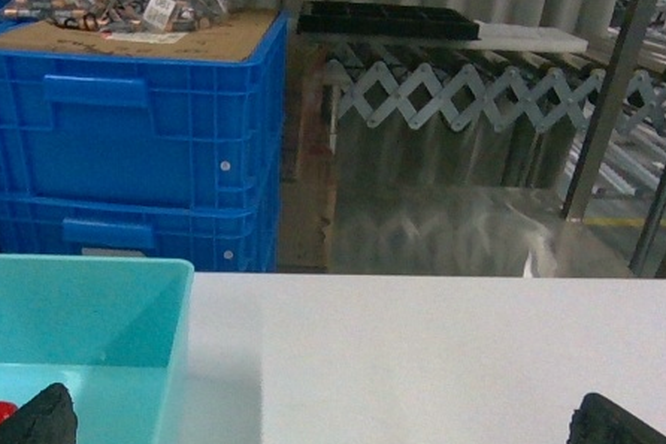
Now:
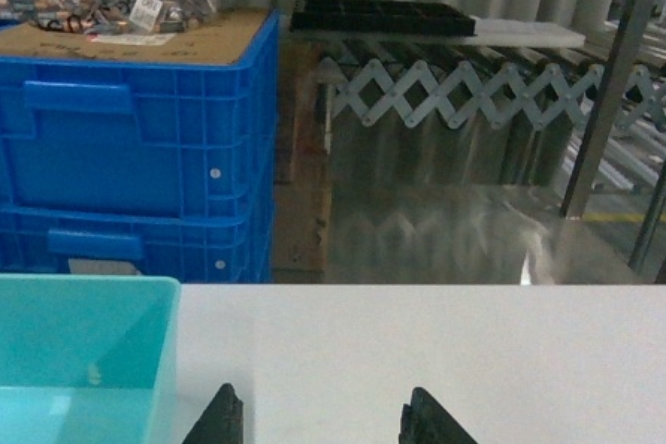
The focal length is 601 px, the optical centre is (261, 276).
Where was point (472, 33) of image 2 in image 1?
[476, 37]
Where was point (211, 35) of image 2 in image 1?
[222, 34]
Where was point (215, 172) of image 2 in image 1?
[225, 165]
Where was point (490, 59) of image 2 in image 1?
[494, 63]
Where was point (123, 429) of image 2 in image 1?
[137, 404]
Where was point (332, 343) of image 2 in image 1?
[336, 328]
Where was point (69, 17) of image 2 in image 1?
[85, 15]
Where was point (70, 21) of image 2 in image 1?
[86, 19]
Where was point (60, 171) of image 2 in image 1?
[76, 162]
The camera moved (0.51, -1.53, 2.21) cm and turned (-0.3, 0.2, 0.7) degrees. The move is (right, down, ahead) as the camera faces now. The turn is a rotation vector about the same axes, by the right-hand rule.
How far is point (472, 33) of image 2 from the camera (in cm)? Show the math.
Match in image 1: (476, 37)
Lens distortion: small
With the camera's turn undone = (476, 37) rotated by (0.3, -0.2, -0.7) degrees = (471, 31)
Disparity in y = 31 - 33 = -2 px, too small to triangulate
Depth by eye: about 151.8 cm
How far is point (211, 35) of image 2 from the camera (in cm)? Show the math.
Match in image 1: (222, 34)
Lens distortion: small
With the camera's turn undone = (222, 34) rotated by (0.3, -0.2, -0.7) degrees = (217, 31)
Disparity in x = 217 - 211 = 6 px, too small to triangulate
Depth by eye: about 74.3 cm
